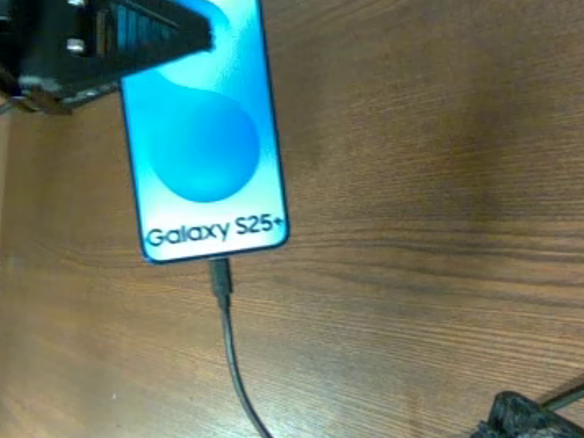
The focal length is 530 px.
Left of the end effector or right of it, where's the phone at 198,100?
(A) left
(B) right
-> A
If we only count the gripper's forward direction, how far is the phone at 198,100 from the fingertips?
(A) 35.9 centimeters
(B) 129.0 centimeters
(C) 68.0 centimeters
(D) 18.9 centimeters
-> D
